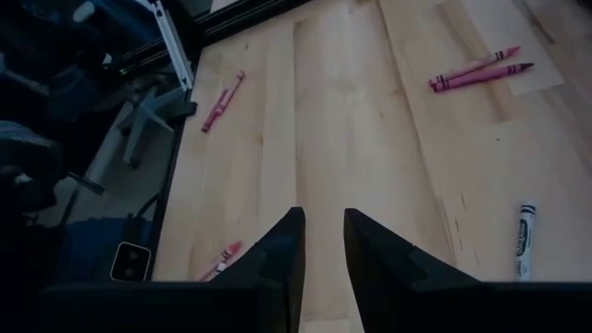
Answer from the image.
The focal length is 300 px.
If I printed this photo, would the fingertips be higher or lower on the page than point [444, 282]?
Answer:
higher
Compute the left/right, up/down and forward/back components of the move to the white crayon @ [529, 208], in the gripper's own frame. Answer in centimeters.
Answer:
17.1 cm to the right, 5.6 cm down, 11.3 cm forward
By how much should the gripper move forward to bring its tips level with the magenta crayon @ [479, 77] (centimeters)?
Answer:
about 22.8 cm
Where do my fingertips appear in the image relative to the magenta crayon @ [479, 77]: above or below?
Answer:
below
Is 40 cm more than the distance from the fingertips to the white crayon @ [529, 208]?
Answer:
yes
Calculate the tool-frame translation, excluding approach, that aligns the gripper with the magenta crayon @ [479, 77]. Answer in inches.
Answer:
7.0 in to the right, 1.4 in up
